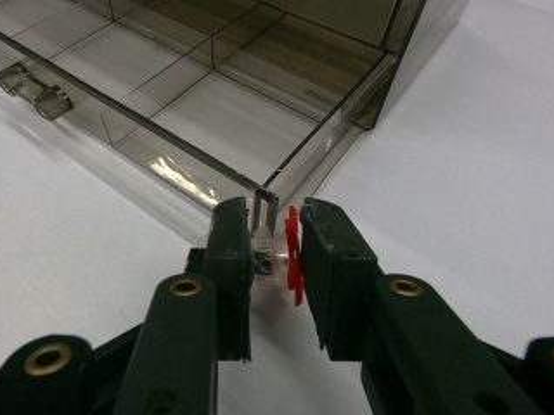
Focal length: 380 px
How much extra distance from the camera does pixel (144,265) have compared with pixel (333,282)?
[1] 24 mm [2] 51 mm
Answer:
[2]
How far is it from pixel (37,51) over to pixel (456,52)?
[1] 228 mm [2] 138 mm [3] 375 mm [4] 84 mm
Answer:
[1]
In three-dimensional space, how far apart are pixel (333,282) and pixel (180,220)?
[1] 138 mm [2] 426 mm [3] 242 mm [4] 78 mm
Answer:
[4]
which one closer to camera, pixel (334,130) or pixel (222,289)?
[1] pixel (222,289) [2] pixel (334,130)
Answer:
[1]
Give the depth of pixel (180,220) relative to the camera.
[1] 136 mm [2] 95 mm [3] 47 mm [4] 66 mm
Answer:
[1]
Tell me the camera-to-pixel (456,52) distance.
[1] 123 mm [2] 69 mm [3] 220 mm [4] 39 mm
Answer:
[3]
